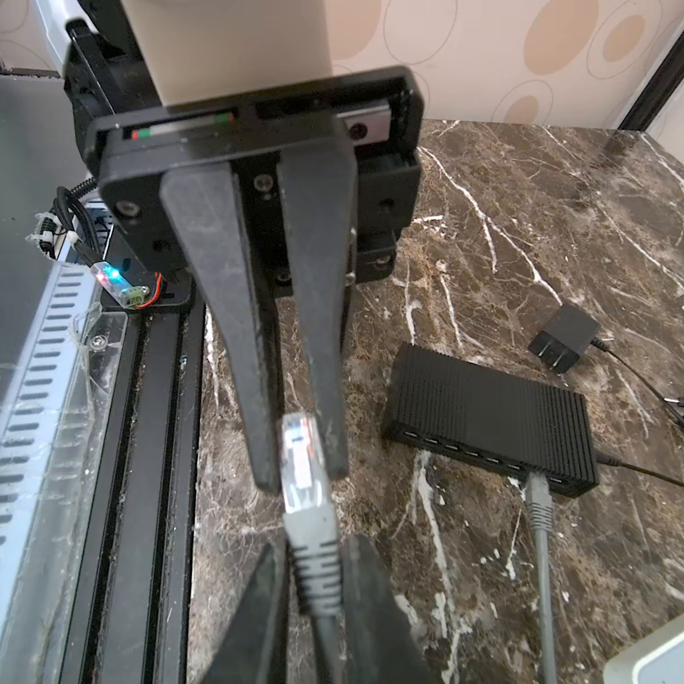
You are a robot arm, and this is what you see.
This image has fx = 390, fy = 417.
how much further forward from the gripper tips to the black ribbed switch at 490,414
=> 0.157 meters
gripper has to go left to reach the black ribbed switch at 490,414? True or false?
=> false
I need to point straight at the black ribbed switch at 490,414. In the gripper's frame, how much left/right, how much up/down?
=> right 0.125 meters, then down 0.081 meters
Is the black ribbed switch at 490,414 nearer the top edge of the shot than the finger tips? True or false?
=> true
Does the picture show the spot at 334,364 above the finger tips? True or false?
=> true
